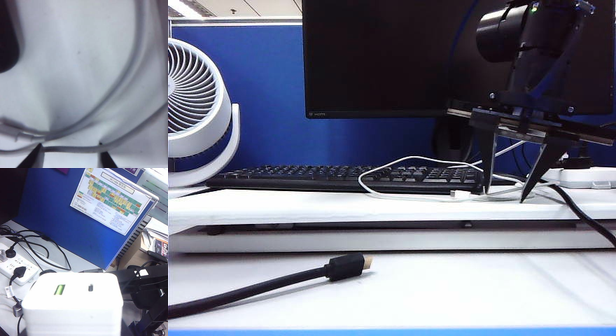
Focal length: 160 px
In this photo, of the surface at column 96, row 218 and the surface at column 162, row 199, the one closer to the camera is the surface at column 96, row 218.
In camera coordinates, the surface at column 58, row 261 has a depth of 786 millimetres.
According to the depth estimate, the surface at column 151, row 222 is 1834 millimetres from the camera.
